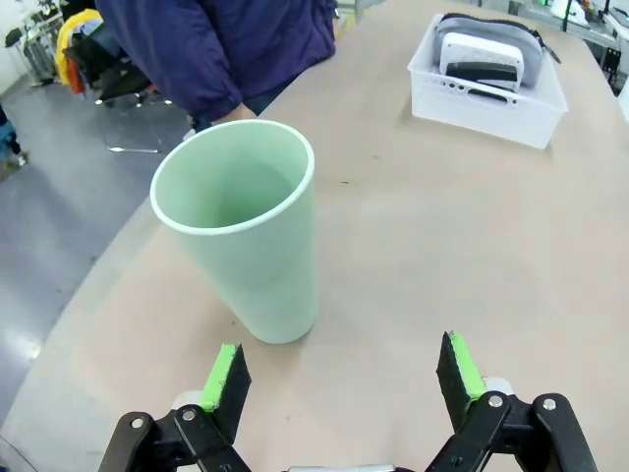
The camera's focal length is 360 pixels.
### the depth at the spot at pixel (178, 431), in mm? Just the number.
91

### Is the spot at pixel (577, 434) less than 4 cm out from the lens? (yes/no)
no

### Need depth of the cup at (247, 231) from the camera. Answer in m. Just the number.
0.15

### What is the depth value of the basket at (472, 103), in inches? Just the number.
16

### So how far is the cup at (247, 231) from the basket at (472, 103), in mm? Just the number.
376

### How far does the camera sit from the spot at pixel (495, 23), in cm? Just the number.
46

